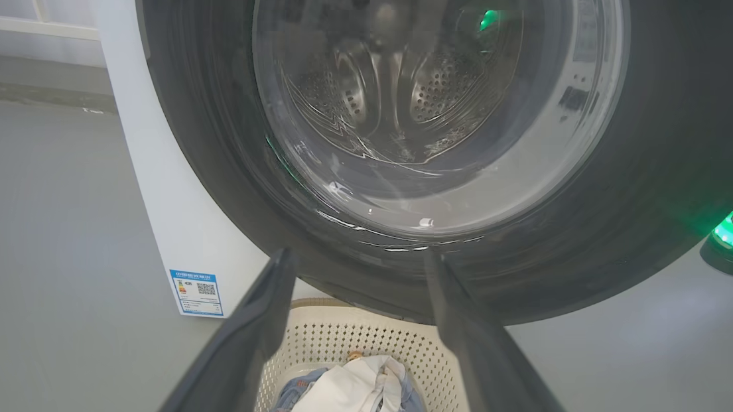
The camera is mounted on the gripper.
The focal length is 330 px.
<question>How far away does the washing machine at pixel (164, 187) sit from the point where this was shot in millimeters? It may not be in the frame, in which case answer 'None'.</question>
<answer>400 mm</answer>
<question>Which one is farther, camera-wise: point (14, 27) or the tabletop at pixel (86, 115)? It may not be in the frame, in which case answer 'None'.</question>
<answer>None</answer>
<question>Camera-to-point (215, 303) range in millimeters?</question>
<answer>528 mm</answer>
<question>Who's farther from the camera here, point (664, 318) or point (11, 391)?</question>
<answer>Point (664, 318)</answer>
